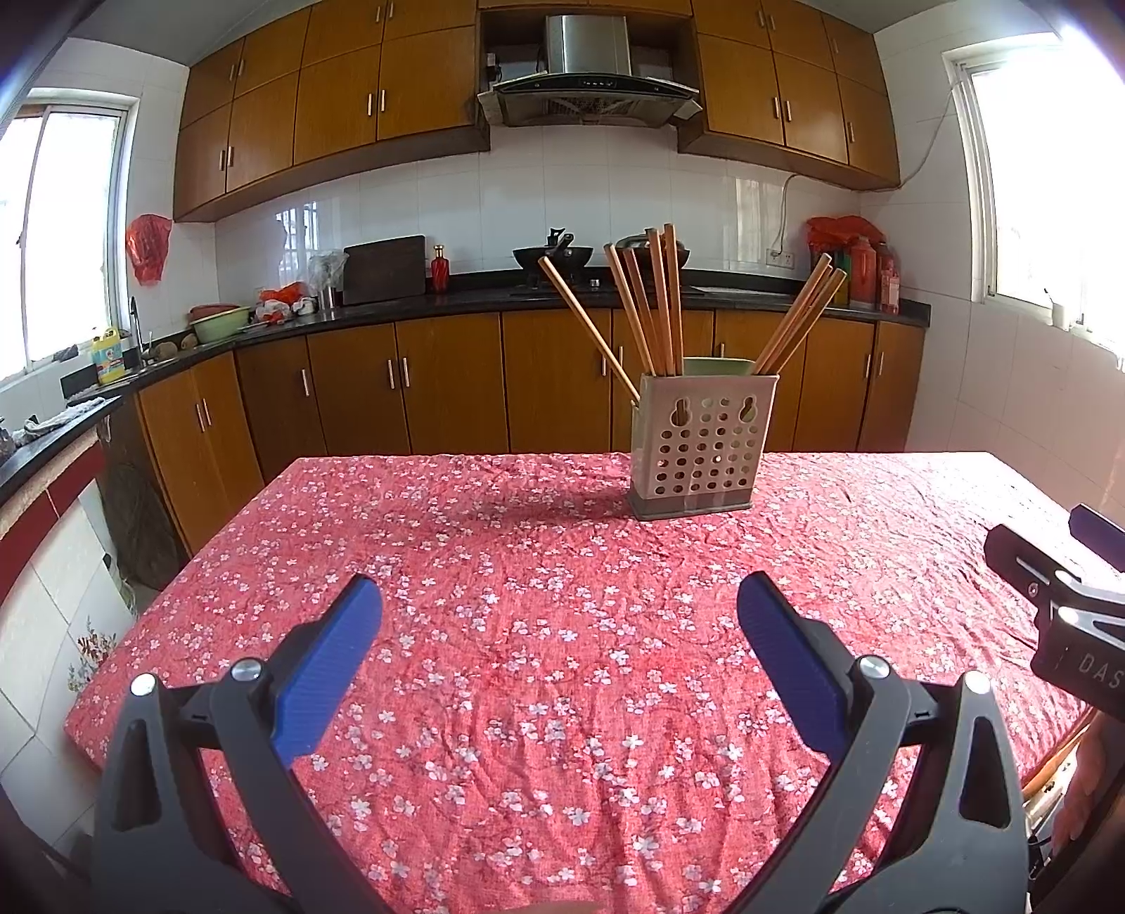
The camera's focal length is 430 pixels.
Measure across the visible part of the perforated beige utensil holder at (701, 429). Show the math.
Physical size ≈ 15.6 cm
Edge pixels: (699, 513), (707, 359)
Size in the image = sqrt((707 - 699)^2 + (513 - 359)^2) = 154 px
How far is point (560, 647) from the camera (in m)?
0.272
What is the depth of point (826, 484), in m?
0.465
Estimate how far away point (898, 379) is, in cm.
153.8
